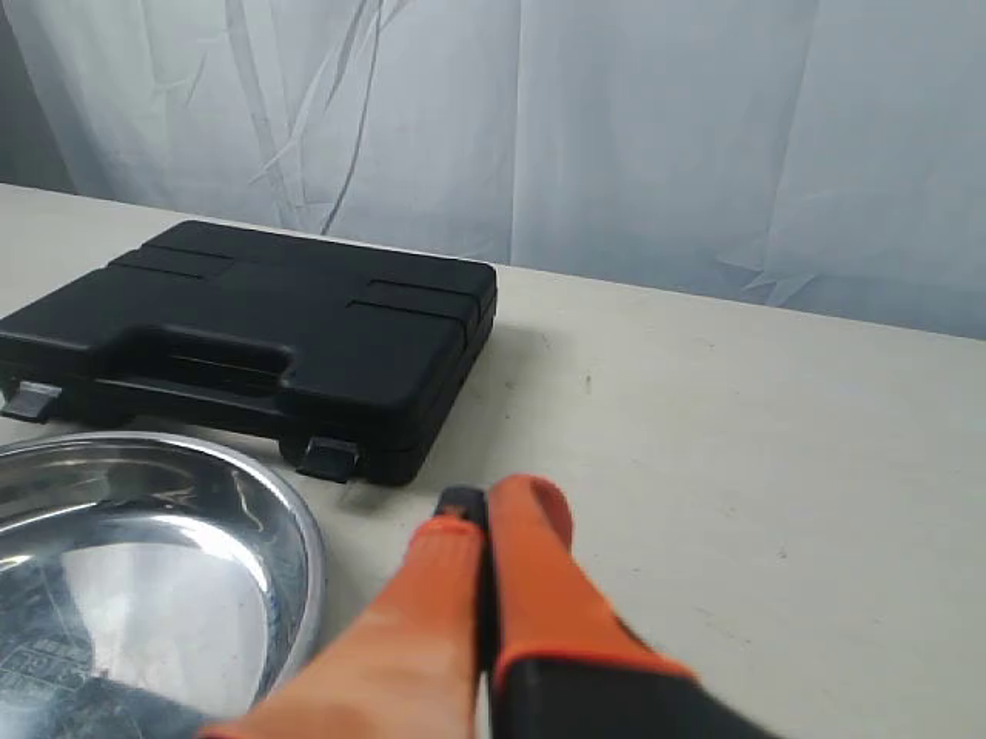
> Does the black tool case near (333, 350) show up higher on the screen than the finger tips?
yes
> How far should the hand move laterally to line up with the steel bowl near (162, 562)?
15.7 centimeters to the left
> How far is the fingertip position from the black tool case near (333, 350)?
34.5 centimeters
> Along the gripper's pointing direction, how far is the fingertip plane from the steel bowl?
21.2 centimeters
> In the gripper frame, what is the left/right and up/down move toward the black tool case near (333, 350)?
9.0 centimeters to the left, 9.3 centimeters down
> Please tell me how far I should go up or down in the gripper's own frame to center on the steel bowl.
16.2 centimeters down
